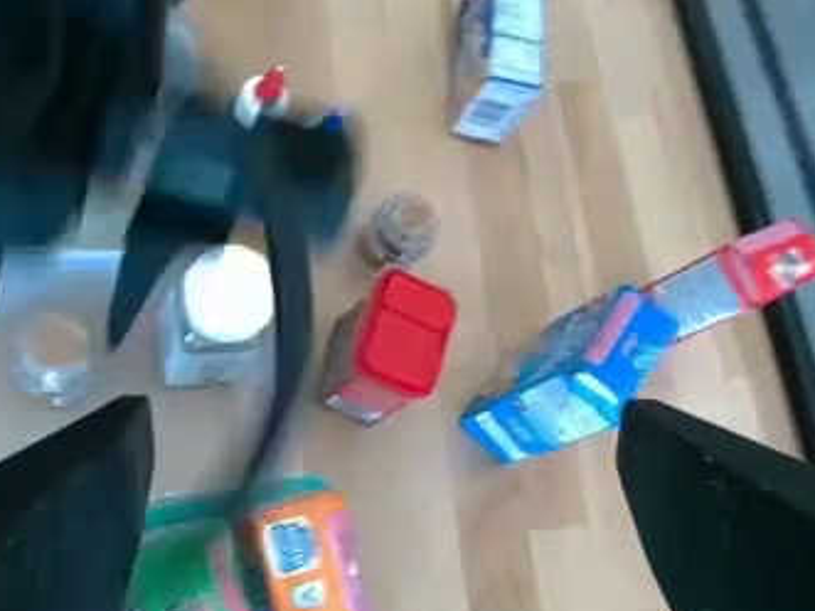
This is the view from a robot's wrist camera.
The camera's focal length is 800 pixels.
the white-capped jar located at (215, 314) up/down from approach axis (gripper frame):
80 mm down
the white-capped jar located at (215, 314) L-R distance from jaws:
59 mm to the left
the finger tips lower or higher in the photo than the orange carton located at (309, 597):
higher
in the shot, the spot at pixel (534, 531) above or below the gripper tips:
below
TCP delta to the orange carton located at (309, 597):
15 mm to the left, 166 mm down, 158 mm forward
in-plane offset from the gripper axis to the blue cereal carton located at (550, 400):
109 mm to the right, 140 mm down
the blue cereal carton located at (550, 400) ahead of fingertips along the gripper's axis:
276 mm
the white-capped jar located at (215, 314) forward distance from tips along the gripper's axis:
245 mm
